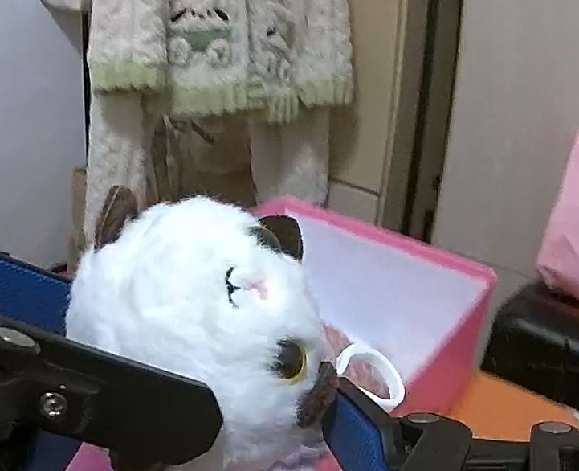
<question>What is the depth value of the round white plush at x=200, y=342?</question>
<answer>approximately 12.0 cm</answer>
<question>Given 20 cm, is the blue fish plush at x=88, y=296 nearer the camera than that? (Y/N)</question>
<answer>blue fish plush not found</answer>
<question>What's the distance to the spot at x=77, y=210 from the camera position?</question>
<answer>approximately 155.5 cm</answer>
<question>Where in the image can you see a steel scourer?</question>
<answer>not found</answer>
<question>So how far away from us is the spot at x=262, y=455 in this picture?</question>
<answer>approximately 12.7 cm</answer>
